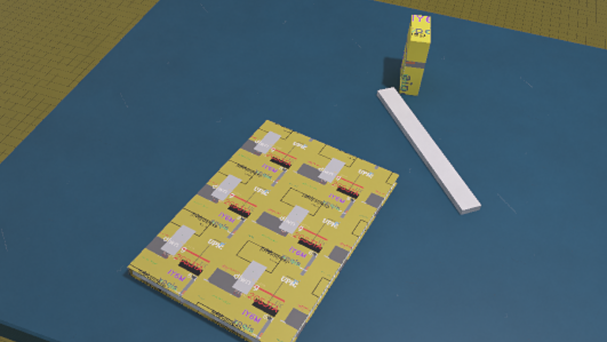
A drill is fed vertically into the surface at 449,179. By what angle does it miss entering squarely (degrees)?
1
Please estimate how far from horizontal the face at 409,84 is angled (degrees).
90
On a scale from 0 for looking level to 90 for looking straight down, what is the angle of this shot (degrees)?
45
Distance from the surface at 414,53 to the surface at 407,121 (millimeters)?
72
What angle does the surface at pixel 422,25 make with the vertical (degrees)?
90
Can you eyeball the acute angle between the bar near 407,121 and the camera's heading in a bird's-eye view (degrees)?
23
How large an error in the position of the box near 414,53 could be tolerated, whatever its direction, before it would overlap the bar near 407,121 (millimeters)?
5
